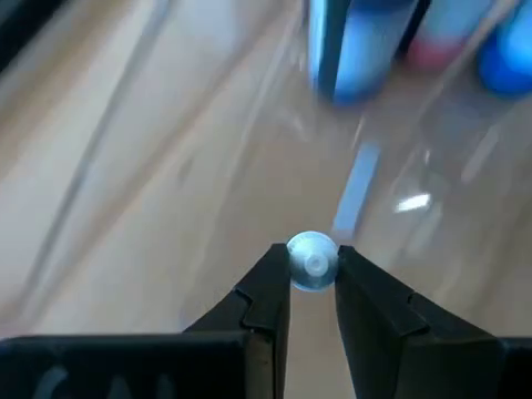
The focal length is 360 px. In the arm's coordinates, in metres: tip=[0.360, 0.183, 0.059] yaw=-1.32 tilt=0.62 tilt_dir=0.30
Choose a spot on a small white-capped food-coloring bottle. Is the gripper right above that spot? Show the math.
Small white-capped food-coloring bottle: at (314, 263)
Where the gripper would land: (319, 265)
Offset right in the image ≈ -0.002 m
Offset up in the image ≈ 0.000 m
Image right, in the arm's axes = (cos(yaw), sin(yaw)) = (cos(-1.32), sin(-1.32)) = (0.248, -0.969)
Image up, in the arm's axes = (-sin(yaw), cos(yaw)) = (0.969, 0.248)
Move = offset right * image right + offset up * image up = -0.002 * (0.248, -0.969) + 0.000 * (0.969, 0.248) = (0.000, 0.002) m
New position = tip + move = (0.360, 0.183) + (0.000, 0.002) = (0.360, 0.185) m
Length of the move = sqrt(0.000^2 + 0.002^2) = 0.002 m
Lined up (within 0.02 m)? 0.002 < 0.02, so yes
